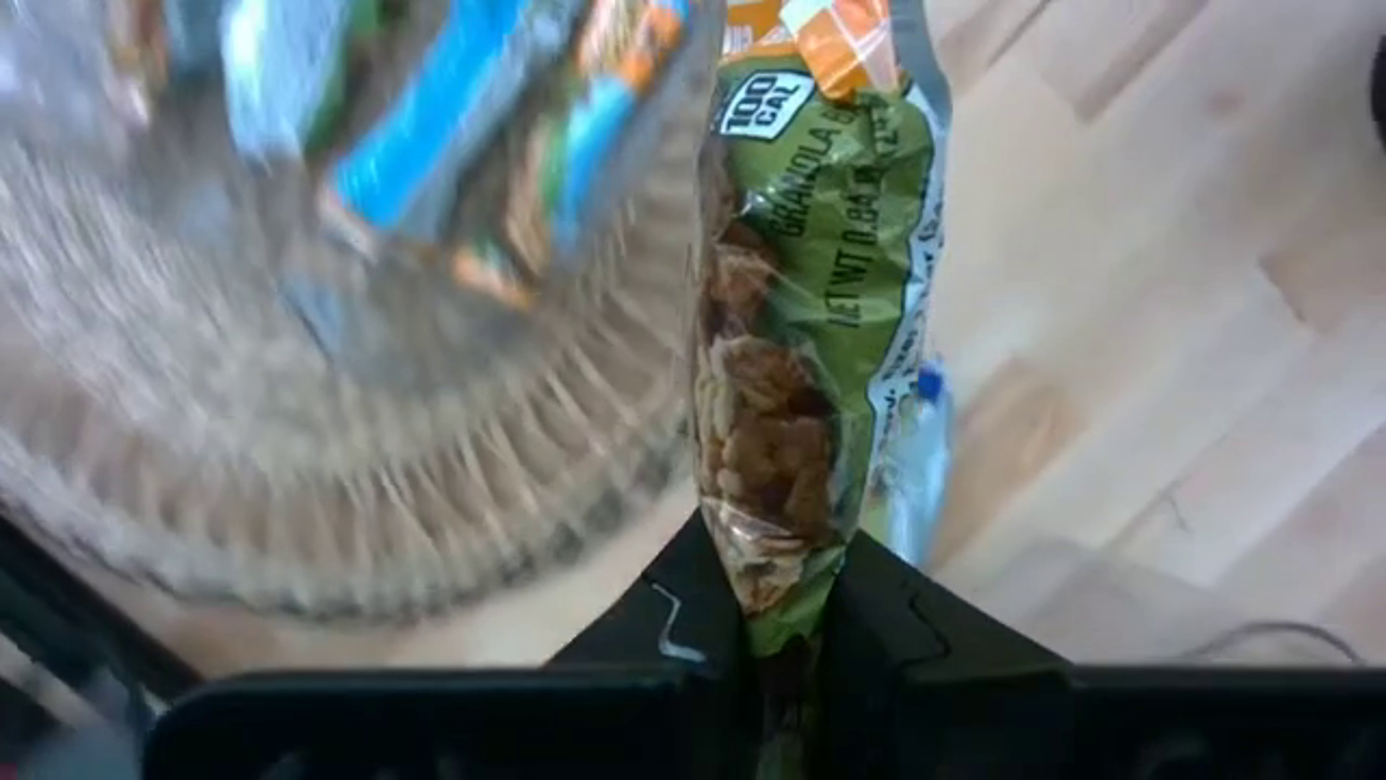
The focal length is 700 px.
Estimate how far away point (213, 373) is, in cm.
26.8
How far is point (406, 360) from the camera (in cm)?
26.9
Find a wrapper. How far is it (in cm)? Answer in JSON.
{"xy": [815, 274], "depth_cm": 6.8}
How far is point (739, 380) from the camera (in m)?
0.071
